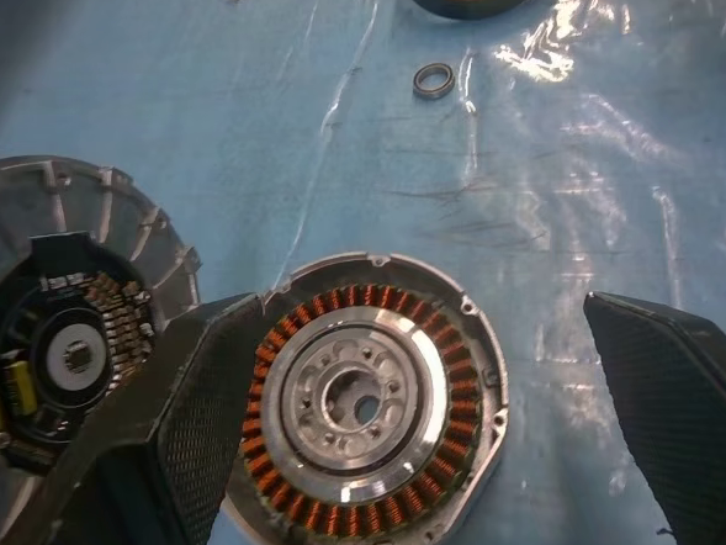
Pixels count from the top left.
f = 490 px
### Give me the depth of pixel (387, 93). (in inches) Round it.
roughly 10 in

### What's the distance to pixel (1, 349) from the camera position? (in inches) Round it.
roughly 4 in

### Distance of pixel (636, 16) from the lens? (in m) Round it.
roughly 0.22 m

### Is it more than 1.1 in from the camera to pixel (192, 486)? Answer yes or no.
yes

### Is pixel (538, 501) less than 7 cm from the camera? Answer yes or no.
no

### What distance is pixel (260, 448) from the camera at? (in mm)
roughly 151 mm

